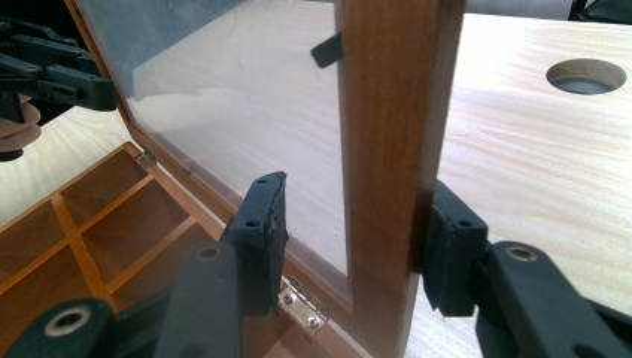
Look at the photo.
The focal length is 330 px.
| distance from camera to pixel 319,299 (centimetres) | 12.3 |
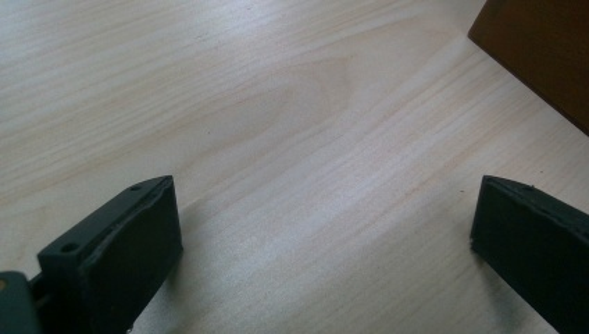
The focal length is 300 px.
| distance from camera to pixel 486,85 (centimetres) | 12.9 |
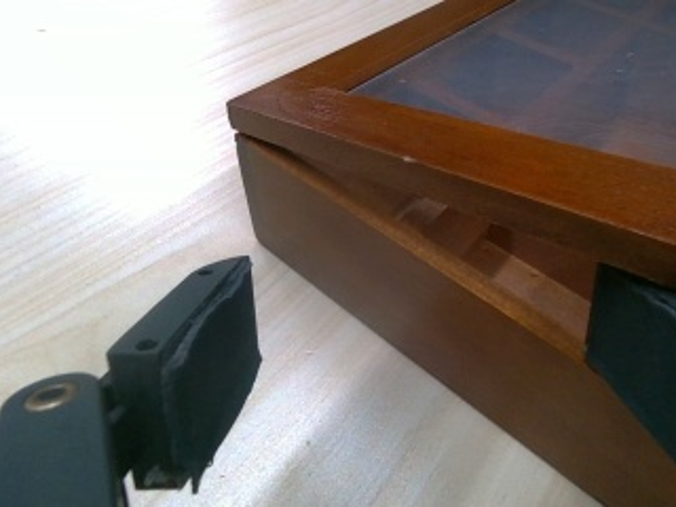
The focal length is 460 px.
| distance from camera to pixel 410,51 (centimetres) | 17.8 |
